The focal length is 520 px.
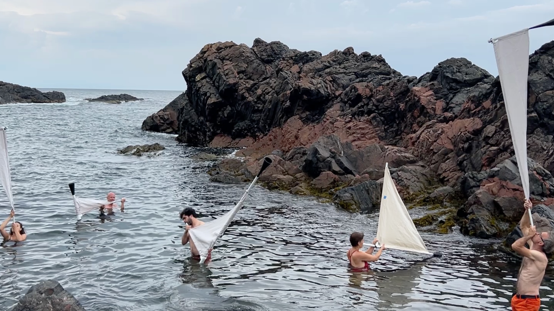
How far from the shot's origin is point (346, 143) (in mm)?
30503

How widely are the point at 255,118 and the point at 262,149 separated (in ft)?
19.9

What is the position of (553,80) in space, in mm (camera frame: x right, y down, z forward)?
(13091, -3587, 24850)

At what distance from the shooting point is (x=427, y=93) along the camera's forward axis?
32994 mm

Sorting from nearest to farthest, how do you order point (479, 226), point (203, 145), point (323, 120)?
point (479, 226) → point (323, 120) → point (203, 145)

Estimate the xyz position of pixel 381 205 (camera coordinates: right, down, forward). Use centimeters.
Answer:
(307, 149, 1541)

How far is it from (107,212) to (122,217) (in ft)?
2.48

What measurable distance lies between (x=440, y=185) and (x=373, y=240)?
11.0 meters

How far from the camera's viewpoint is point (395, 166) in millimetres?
26552

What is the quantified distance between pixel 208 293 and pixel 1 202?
1459 centimetres

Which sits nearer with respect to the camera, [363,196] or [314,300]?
[314,300]

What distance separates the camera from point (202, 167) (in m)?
33.5

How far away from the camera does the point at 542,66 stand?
25.3m

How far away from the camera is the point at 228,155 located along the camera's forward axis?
4013cm

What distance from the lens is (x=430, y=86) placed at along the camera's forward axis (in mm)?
33715

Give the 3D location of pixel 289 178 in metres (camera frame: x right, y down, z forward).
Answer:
(0.66, 1.18, 26.64)

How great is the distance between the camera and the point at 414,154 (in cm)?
2813

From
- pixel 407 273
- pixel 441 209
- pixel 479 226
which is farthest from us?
pixel 441 209

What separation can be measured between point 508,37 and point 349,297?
6.37 meters

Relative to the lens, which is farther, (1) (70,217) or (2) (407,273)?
(1) (70,217)

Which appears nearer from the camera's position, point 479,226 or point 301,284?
point 301,284

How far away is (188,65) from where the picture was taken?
50.1 metres

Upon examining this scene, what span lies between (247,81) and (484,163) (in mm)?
26577
